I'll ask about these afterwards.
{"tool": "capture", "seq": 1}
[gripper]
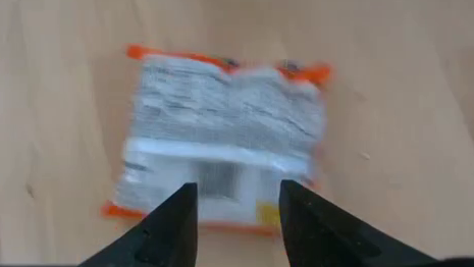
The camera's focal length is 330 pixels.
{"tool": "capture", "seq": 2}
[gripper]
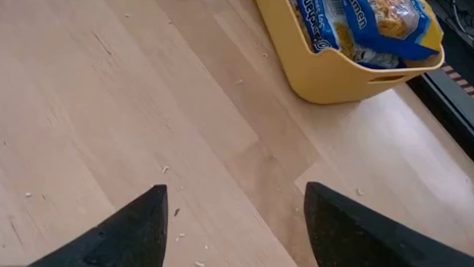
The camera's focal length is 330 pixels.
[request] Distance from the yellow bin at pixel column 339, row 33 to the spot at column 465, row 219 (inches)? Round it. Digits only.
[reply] 10
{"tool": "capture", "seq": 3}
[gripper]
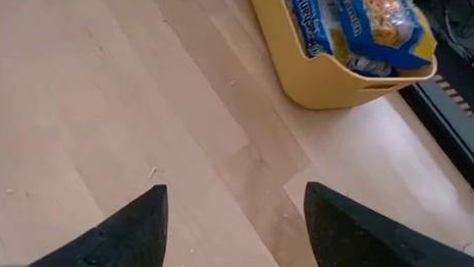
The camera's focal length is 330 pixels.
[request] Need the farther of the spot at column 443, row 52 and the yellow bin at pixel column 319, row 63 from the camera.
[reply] spot at column 443, row 52
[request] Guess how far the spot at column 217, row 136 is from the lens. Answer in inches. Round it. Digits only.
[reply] 11
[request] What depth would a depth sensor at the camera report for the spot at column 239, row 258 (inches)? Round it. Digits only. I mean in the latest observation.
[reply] 10
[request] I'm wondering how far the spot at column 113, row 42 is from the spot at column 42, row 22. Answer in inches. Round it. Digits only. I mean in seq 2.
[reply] 2
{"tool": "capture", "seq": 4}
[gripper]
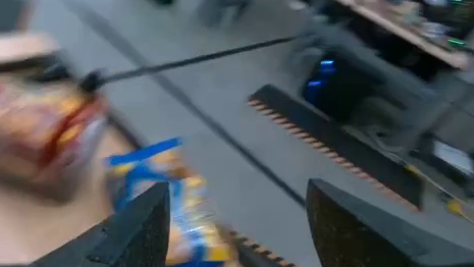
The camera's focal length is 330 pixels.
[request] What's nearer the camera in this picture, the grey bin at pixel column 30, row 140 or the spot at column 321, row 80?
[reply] grey bin at pixel column 30, row 140
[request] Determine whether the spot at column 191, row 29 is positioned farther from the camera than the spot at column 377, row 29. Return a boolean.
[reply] true
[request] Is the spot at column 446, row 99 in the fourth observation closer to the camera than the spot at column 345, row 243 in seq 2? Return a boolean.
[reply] false
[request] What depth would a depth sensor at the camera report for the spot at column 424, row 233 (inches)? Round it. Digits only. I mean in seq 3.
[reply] 14
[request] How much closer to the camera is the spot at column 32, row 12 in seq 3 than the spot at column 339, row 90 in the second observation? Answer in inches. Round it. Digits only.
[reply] 3
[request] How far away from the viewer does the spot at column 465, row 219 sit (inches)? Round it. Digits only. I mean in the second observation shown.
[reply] 15
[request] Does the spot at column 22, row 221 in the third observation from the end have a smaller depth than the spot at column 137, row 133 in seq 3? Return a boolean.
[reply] true
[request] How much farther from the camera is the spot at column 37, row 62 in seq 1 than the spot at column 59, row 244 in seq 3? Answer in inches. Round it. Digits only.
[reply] 2
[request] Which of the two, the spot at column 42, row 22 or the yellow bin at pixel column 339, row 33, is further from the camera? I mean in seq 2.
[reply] yellow bin at pixel column 339, row 33
